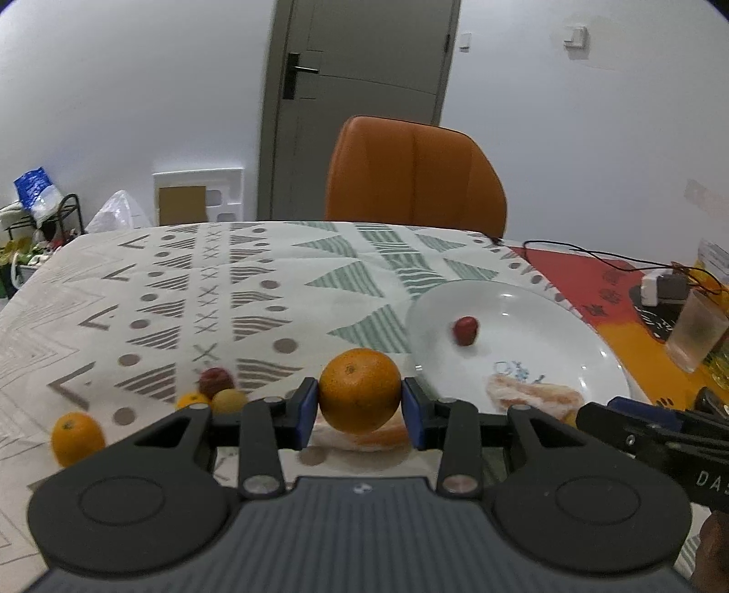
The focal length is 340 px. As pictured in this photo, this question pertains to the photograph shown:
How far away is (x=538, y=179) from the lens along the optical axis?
3.389 feet

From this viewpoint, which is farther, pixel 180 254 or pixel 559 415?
pixel 180 254

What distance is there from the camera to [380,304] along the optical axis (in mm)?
335

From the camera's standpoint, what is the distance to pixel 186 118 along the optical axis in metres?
1.26

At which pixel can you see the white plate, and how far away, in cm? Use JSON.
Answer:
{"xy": [570, 338], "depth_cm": 29.5}

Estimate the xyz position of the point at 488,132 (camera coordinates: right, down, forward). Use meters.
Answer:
(0.546, -0.742, 1.251)

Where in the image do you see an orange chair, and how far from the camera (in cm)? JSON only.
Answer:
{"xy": [415, 178], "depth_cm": 78.2}

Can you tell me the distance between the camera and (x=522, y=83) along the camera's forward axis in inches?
39.11

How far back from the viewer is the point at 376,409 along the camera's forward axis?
131mm

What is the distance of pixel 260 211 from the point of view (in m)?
1.63

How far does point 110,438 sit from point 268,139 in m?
1.58

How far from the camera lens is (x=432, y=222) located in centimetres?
82.7

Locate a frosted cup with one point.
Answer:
[697,335]

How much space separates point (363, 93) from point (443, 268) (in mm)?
1412

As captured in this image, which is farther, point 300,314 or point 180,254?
point 180,254

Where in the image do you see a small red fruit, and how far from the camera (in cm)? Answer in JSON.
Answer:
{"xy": [466, 331], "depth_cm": 28.8}

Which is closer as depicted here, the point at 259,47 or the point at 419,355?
the point at 419,355

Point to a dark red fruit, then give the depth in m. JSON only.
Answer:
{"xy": [214, 381], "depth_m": 0.206}

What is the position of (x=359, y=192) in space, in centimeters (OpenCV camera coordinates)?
(-0.5, -23.1, 67.5)

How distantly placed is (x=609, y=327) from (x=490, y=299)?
235 mm

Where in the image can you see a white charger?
[661, 285]

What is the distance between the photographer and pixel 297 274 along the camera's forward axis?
35.9 centimetres

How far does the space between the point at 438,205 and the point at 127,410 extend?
2.593ft
